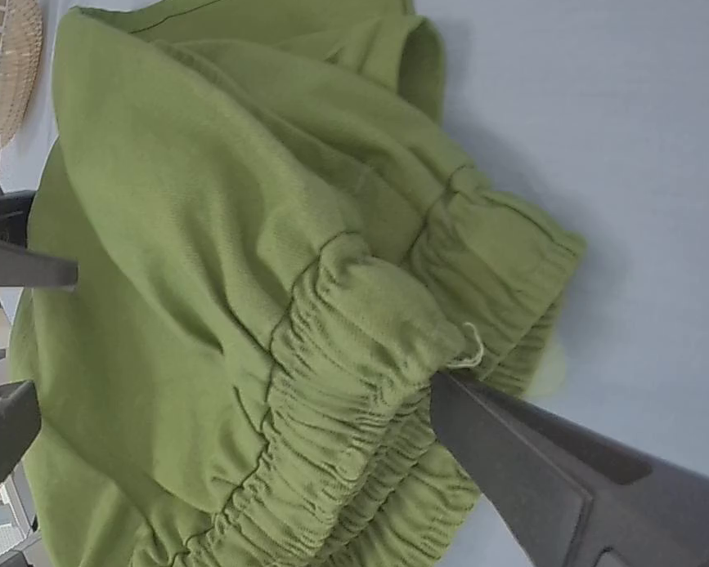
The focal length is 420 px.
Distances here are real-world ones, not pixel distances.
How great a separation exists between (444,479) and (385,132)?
0.090 meters

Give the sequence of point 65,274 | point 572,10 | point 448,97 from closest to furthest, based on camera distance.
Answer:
point 572,10 < point 448,97 < point 65,274

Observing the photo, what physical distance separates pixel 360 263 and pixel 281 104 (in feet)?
0.172

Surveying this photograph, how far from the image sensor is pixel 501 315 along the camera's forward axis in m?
0.099

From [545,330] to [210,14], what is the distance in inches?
7.18

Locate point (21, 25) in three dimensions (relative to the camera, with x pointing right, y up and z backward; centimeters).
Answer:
(-36.7, 28.4, -31.8)

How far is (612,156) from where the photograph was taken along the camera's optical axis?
0.093 metres

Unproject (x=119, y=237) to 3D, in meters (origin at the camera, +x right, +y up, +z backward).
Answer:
(-0.079, 0.013, -0.130)

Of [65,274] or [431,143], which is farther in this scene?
[65,274]

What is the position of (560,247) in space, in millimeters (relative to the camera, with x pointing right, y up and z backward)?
(46, 6, -95)

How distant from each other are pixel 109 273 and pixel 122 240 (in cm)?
6.6

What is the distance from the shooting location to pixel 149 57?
0.110 metres

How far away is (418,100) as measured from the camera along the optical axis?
0.368ft

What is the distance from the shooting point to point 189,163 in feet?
0.355

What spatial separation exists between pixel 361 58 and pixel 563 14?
0.182 ft

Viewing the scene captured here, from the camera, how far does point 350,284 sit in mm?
93

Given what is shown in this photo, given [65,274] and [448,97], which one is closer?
[448,97]

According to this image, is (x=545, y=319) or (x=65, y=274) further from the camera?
(x=65, y=274)

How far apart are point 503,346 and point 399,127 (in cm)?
5.7

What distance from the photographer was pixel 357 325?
9.3 centimetres

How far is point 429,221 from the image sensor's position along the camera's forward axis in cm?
10.5

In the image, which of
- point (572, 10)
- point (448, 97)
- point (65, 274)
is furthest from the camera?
point (65, 274)

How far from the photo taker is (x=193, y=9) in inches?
6.63
